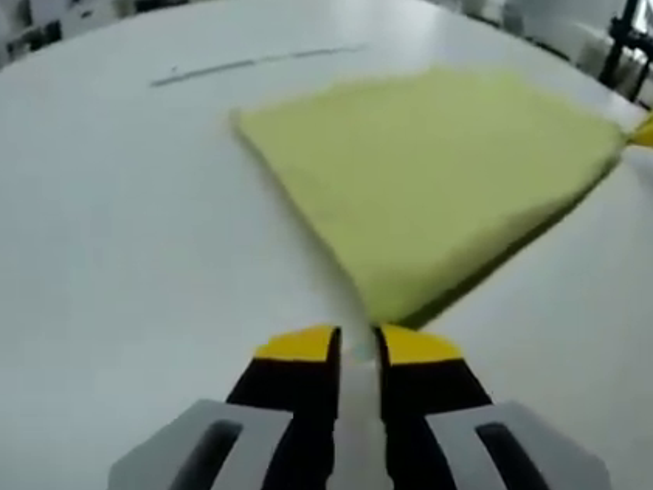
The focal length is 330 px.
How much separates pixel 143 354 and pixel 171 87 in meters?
0.28

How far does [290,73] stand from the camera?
31.0cm

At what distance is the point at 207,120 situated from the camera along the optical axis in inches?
9.67

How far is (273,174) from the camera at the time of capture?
0.20 metres

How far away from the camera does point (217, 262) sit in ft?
0.52

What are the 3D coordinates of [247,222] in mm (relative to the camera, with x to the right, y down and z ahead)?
(-43, -11, 177)

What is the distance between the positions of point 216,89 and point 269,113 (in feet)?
0.29

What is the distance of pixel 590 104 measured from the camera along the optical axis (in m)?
0.33

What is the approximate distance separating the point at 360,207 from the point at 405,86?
0.18 metres

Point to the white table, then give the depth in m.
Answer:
(79, 227), 0.166 m

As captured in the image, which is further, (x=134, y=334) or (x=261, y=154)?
(x=261, y=154)

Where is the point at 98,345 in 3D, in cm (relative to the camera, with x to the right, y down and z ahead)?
(-10.7, 5.2, 12.3)

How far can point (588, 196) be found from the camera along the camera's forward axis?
0.20 m

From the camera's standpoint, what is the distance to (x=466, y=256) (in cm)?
15.8

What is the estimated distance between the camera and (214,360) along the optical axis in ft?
0.42

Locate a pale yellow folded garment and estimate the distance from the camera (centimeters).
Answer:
(436, 172), 20.2 centimeters

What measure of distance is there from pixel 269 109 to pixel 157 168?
10.5 centimetres

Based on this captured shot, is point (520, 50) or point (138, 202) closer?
point (138, 202)
